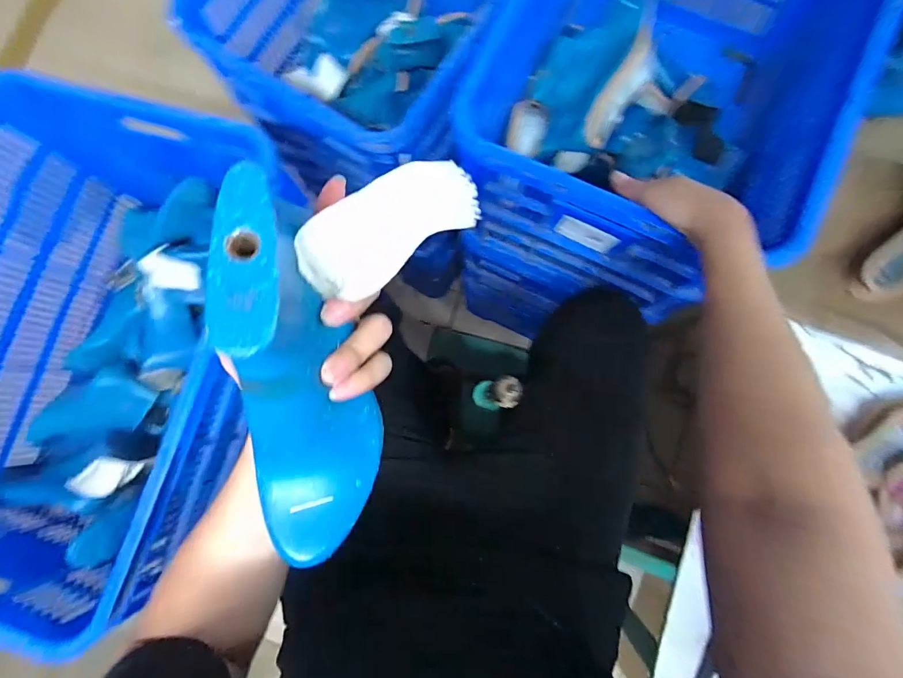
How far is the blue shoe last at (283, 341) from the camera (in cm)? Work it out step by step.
Endpoints: (226, 172), (345, 540)
Physical span ~ 22.7 cm
Apparent span = sqrt((345 - 226)**2 + (540 - 172)**2) = 387 px
Focal length ~ 410 px
Distance from the camera = focal length * physical span / apparent span = 410 * 22.7 / 387 = 24.0 cm
